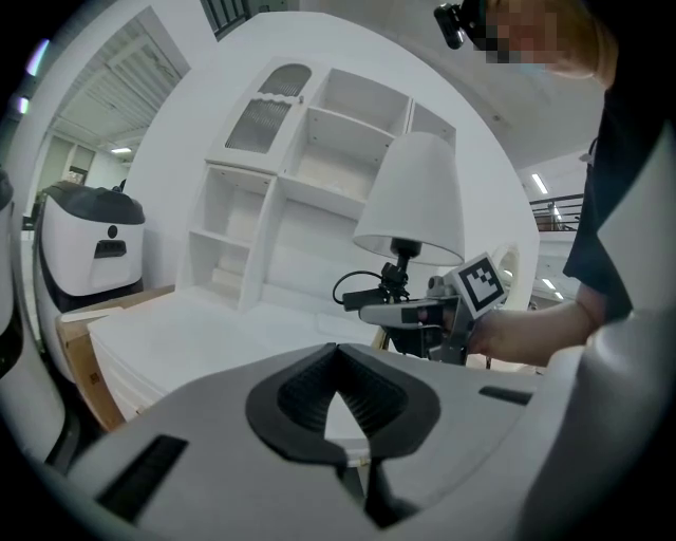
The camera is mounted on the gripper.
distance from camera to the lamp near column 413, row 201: 17 centimeters
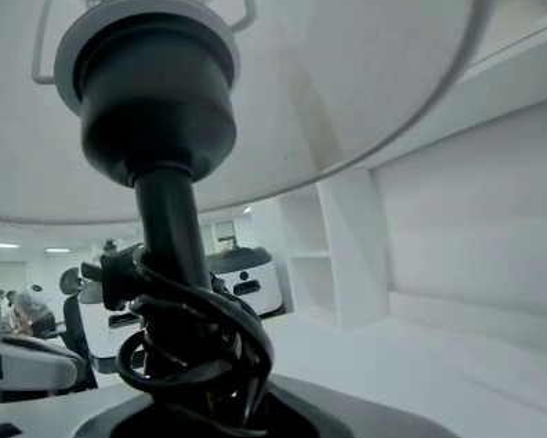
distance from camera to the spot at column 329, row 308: 82 centimeters
